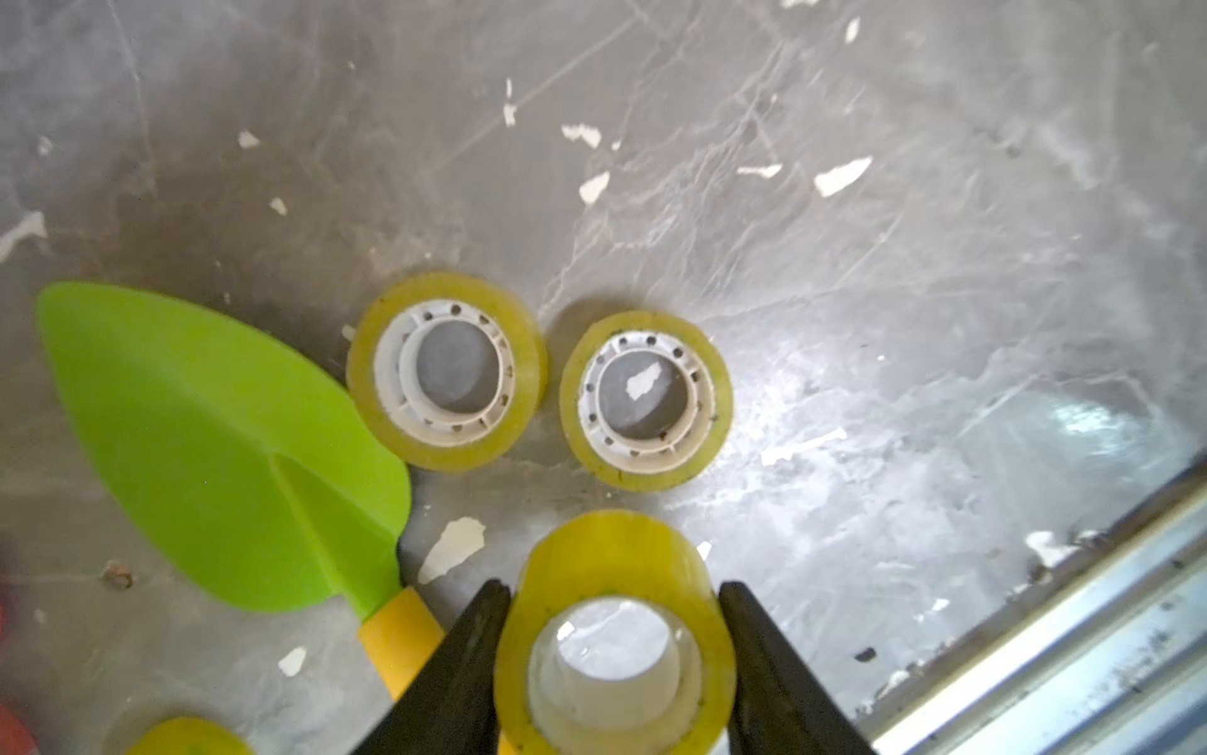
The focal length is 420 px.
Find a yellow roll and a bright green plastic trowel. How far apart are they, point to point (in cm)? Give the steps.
Yellow roll: at (437, 438), depth ≈ 11.2 cm
Bright green plastic trowel: at (236, 457), depth ≈ 12.3 cm
Gap in the image plane ≈ 6.4 cm
Depth gap = 12.3 − 11.2 = 1.1 cm
Straight-line distance = √(gap in the image plane² + depth gap²) = √(6.4² + 1.1²) = 6.5 cm
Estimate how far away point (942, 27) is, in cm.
11.7
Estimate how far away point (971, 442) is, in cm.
13.2
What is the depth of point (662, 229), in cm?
12.2
